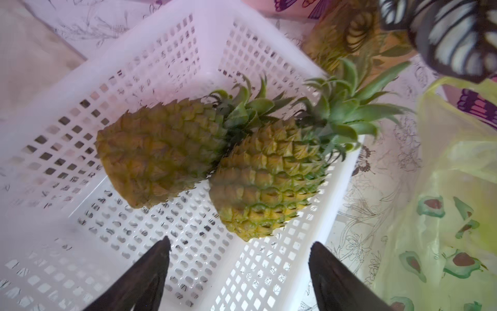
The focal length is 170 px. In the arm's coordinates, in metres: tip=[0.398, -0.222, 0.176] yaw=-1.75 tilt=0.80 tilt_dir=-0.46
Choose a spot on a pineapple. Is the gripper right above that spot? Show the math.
Pineapple: at (266, 178)
Going straight down, the gripper lands at: (209, 226)
Gap right in the picture ≈ 0.039 m
Gap up in the picture ≈ 0.046 m
Picture right, in the arm's axes = (cos(yaw), sin(yaw)) = (cos(-1.75), sin(-1.75)) = (-0.178, -0.984)
Picture up, in the arm's axes = (-sin(yaw), cos(yaw)) = (0.984, -0.178)
Move = gap right × picture right + gap up × picture up = 0.039 × (-0.178, -0.984) + 0.046 × (0.984, -0.178) = (0.038, -0.047) m
New position = tip + move = (0.398, -0.222) + (0.038, -0.047) = (0.436, -0.269) m
Distance to move = √(0.038² + (-0.047)²) = 0.060 m
Lined up (within 0.02 m)? 0.060 ≥ 0.02, so no
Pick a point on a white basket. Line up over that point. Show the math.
White basket: at (75, 237)
Going straight down, the gripper lands at: (209, 226)
Gap right in the picture ≈ -0.153 m
Gap up in the picture ≈ -0.007 m
Picture right, in the arm's axes = (cos(yaw), sin(yaw)) = (cos(-1.75), sin(-1.75)) = (-0.178, -0.984)
Picture up, in the arm's axes = (-sin(yaw), cos(yaw)) = (0.984, -0.178)
Move = gap right × picture right + gap up × picture up = -0.153 × (-0.178, -0.984) + (-0.007) × (0.984, -0.178) = (0.020, 0.152) m
New position = tip + move = (0.398, -0.222) + (0.020, 0.152) = (0.418, -0.070) m
Distance to move = √(0.020² + 0.152²) = 0.153 m
Already lined up (within 0.02 m)? 0.153 ≥ 0.02, so no
